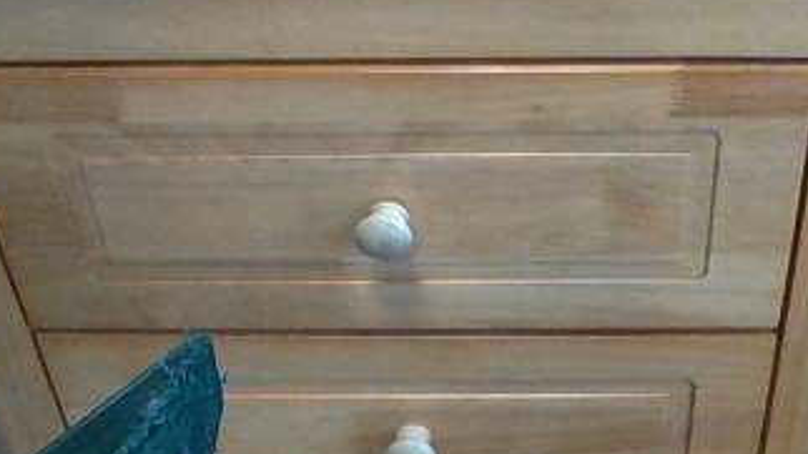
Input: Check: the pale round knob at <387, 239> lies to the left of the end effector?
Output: Yes
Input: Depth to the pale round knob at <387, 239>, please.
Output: 17.1 inches
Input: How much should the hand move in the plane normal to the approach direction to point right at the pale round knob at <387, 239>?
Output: Left by 2.8 inches, down by 7.3 inches
